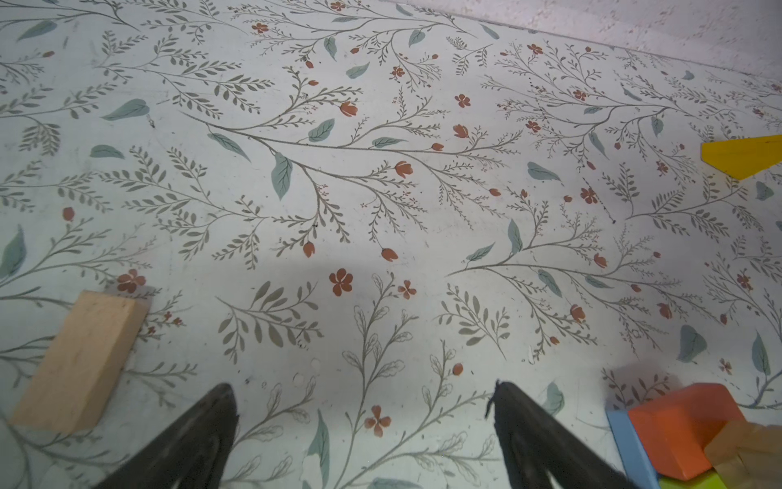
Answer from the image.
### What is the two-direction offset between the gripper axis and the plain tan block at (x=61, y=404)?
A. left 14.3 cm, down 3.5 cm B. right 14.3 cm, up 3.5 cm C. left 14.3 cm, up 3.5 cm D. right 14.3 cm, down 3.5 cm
A

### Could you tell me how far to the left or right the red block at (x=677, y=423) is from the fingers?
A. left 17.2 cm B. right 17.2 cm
B

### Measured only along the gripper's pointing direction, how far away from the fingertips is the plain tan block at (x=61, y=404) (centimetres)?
2.3 cm.

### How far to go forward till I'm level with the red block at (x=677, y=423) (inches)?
1.2 in.

